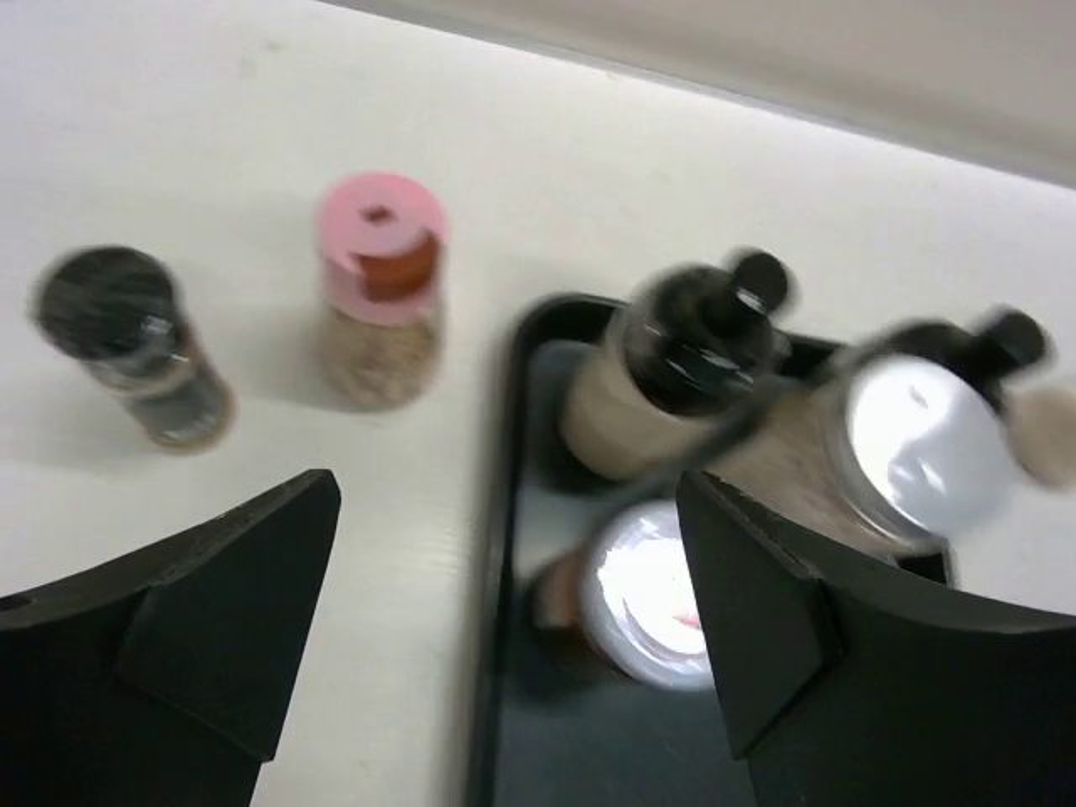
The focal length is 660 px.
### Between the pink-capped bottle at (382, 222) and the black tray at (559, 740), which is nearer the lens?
pink-capped bottle

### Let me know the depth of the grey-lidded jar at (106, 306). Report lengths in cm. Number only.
20.3

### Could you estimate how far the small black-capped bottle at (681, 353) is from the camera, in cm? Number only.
23.6

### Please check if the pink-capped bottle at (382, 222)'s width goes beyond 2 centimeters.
yes

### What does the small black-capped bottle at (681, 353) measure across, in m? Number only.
0.054

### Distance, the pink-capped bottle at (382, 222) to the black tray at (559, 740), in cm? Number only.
22.7

